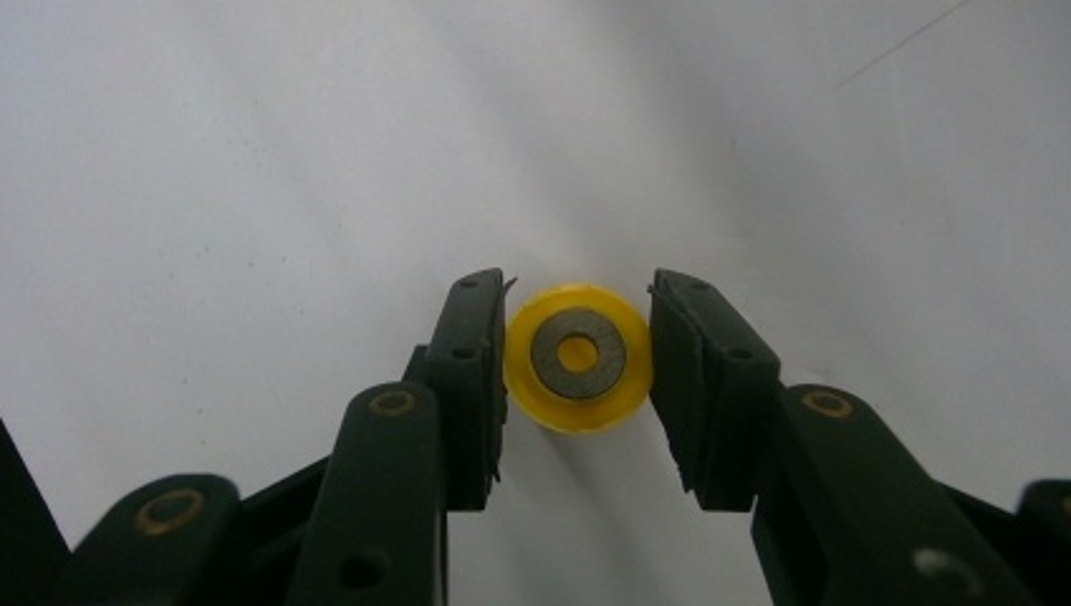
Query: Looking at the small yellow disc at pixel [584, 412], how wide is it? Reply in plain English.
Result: The small yellow disc at pixel [584, 412] has a width of 2.3 centimeters.
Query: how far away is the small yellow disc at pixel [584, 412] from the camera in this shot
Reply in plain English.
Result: The distance from the camera to the small yellow disc at pixel [584, 412] is 8.9 centimeters.
